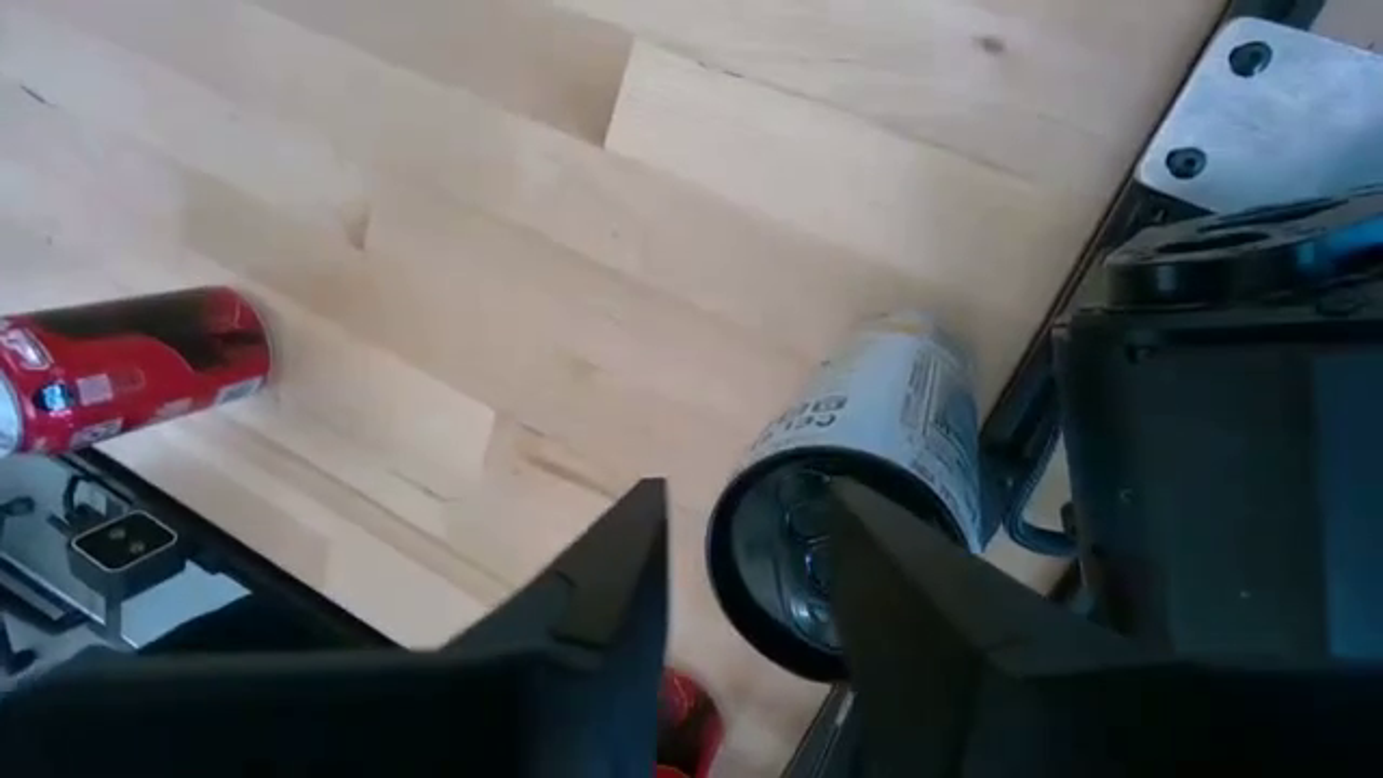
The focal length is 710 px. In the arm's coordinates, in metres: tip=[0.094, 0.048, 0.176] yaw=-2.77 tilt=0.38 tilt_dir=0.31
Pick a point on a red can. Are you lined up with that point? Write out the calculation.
Red can: pixel (113, 366)
Going straight down, the gripper lands at: (829, 404)
Error right in the image ≈ -0.327 m
Error up in the image ≈ -0.039 m, ignoring height (the point only appears above the landing spot because of the viewpoint)
Image right, in the arm's axes = (cos(yaw), sin(yaw)) = (cos(-2.77), sin(-2.77)) = (-0.932, -0.363)
Image up, in the arm's axes = (-sin(yaw), cos(yaw)) = (0.363, -0.932)
Move = error right × image right + error up × image up = -0.327 × (-0.932, -0.363) + (-0.039) × (0.363, -0.932) = (0.291, 0.155) m
New position = tip + move = (0.094, 0.048) + (0.291, 0.155) = (0.385, 0.203) m
Length of the move = √(0.291² + 0.155²) = 0.330 m
Lined up (within 0.02 m)? 0.330 ≥ 0.02, so no
